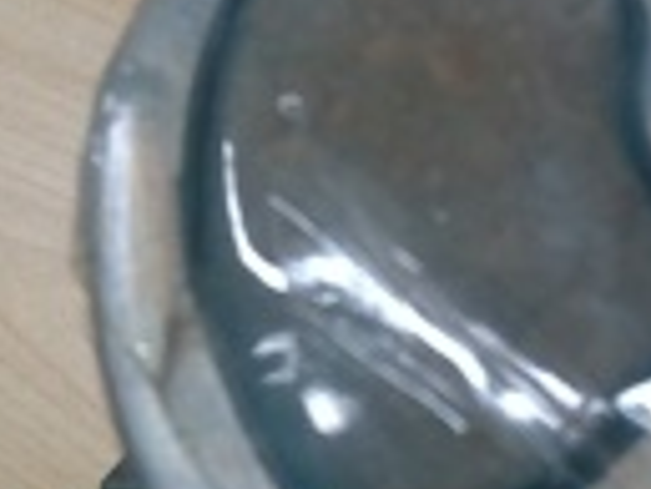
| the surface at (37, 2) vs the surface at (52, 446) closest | The surface at (52, 446). |
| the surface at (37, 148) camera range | 23.5 centimetres. |
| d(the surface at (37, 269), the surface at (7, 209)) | 1.5 centimetres. |
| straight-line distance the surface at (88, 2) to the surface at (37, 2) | 1.0 centimetres. |
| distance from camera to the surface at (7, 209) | 22.9 centimetres. |
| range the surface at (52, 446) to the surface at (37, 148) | 6.2 centimetres. |
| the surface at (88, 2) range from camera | 25.0 centimetres. |
